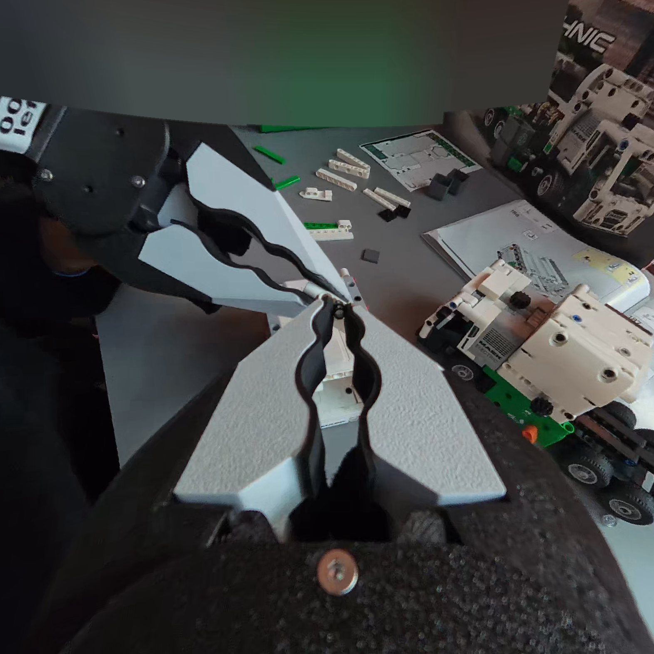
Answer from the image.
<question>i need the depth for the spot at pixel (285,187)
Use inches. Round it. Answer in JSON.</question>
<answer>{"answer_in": 16}</answer>
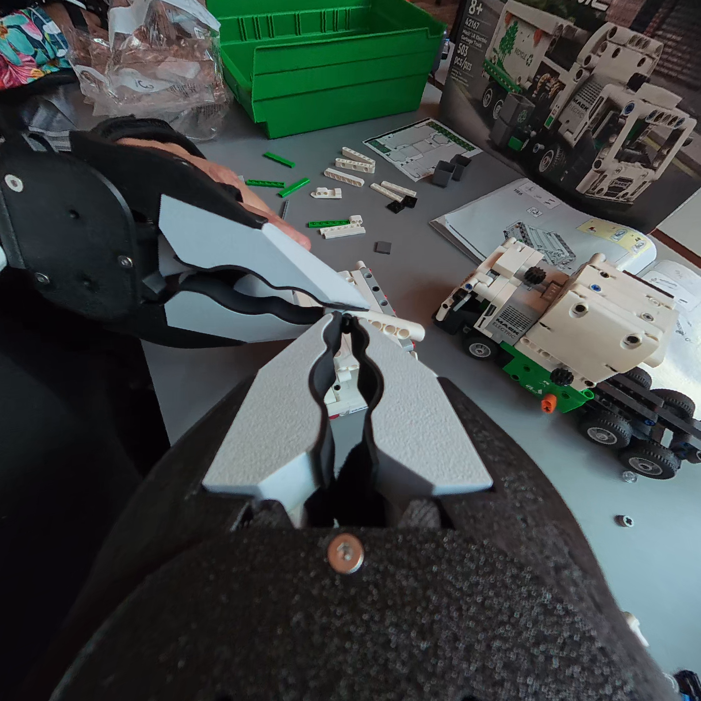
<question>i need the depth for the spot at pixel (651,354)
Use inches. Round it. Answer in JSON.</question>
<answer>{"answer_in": 7}</answer>
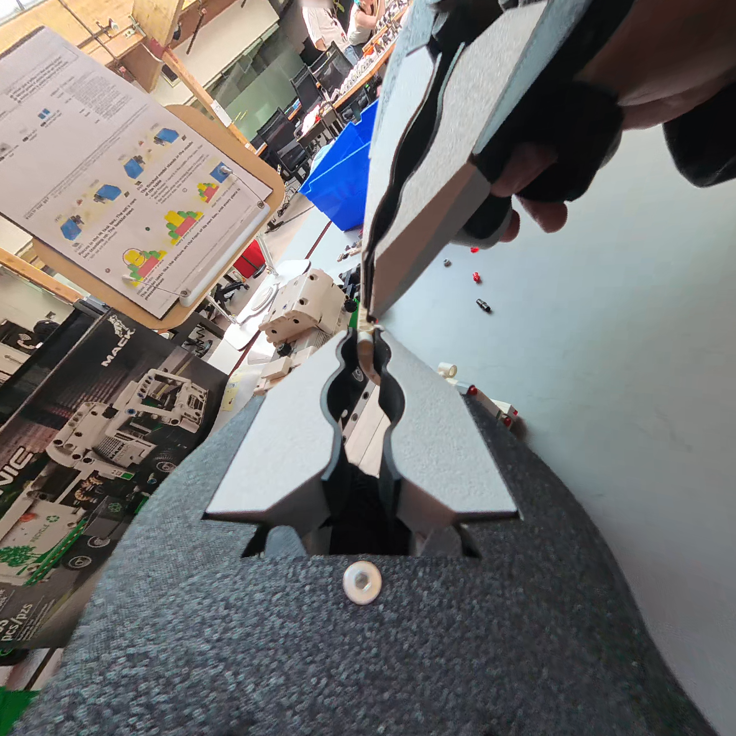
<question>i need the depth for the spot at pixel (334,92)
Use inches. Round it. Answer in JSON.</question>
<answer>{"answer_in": 116}</answer>
